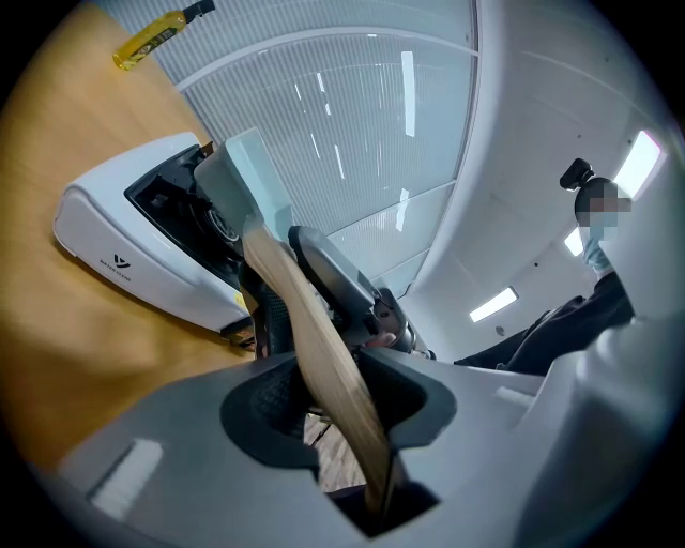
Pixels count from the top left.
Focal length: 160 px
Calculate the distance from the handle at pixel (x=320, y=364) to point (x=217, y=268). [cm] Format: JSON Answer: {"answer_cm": 14.2}
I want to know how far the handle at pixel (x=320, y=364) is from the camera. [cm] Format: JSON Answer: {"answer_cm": 8.0}
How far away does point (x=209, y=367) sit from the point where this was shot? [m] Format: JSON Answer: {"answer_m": 0.142}
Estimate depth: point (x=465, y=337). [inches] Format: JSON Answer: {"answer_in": 108.7}
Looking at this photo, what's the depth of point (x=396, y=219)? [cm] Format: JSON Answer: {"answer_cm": 135.1}
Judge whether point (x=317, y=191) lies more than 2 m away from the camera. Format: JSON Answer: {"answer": false}
